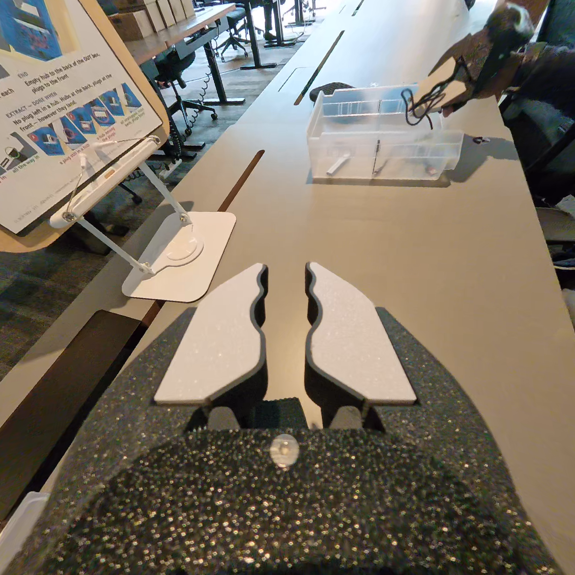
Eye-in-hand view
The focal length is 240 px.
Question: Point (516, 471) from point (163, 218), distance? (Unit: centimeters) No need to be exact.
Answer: approximately 68 cm

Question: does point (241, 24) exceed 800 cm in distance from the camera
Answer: nope

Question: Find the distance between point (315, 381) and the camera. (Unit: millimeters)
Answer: approximately 71 mm

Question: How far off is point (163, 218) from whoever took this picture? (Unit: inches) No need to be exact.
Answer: approximately 21 in

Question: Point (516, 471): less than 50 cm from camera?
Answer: yep

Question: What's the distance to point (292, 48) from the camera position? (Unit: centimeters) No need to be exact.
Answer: approximately 382 cm

